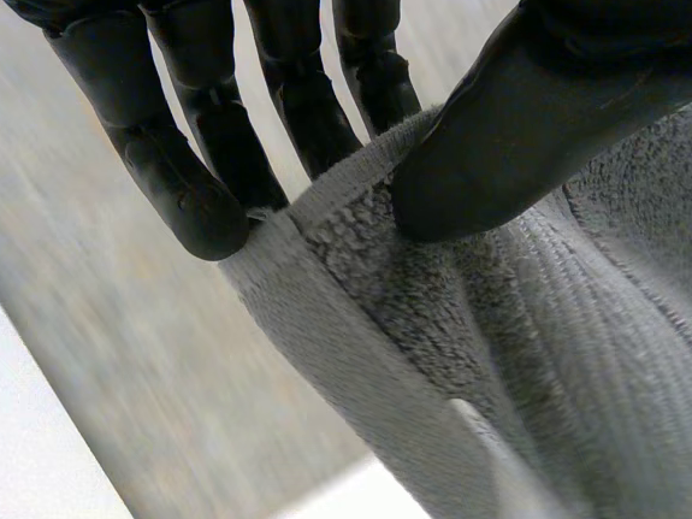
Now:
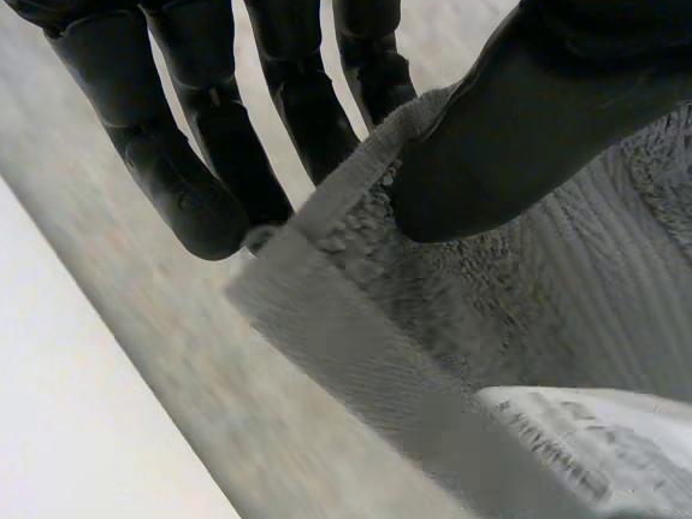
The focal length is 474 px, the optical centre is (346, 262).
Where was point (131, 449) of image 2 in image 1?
out of view
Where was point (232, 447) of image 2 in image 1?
[100, 391]
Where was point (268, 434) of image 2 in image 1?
[141, 382]
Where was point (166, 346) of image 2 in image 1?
[38, 278]
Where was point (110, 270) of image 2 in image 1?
out of view
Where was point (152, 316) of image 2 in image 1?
[25, 243]
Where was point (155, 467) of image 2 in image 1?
[3, 406]
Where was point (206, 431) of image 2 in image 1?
[73, 372]
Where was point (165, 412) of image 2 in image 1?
[28, 348]
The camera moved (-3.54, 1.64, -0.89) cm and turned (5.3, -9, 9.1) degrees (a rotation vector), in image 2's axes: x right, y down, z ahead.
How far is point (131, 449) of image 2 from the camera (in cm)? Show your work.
In image 1: out of view, so can't triangulate
Depth by eye: about 53.9 cm
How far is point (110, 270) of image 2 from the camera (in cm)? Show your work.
In image 1: out of view, so can't triangulate
Depth by eye: about 68.8 cm
